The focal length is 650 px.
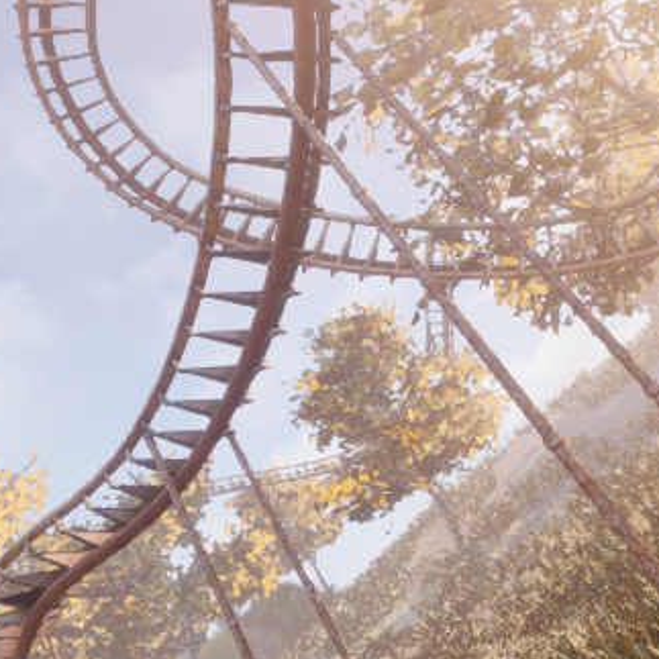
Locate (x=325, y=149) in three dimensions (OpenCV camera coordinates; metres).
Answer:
(-0.05, -2.51, 8.99)

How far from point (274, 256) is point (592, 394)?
5422cm

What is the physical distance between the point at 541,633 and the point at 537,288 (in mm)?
11972

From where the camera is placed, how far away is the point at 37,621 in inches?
621

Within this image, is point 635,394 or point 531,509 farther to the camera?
point 635,394

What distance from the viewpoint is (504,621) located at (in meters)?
26.5

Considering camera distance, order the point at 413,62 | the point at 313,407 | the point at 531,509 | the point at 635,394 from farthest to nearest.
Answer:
the point at 635,394 > the point at 531,509 > the point at 313,407 > the point at 413,62

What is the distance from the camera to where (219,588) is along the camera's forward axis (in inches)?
472

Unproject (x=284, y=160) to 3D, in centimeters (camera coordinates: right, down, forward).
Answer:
(-78, -299, 1135)

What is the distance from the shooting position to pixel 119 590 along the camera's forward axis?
45748mm

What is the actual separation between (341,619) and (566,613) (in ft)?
122

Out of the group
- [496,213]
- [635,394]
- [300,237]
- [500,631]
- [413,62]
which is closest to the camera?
[496,213]

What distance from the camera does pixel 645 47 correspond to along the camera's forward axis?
14.4m

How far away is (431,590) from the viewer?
43633 mm

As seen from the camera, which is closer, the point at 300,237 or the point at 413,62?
the point at 300,237

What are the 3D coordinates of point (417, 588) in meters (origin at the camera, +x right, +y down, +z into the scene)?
(6.29, 18.36, 47.25)

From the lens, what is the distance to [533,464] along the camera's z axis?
53661 millimetres

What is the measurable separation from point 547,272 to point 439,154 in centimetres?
258

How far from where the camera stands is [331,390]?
34.6m

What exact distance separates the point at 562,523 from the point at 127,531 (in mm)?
26432

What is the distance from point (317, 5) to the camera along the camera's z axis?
35.1 feet

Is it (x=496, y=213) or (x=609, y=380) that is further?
(x=609, y=380)

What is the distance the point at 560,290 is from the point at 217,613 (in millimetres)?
49567
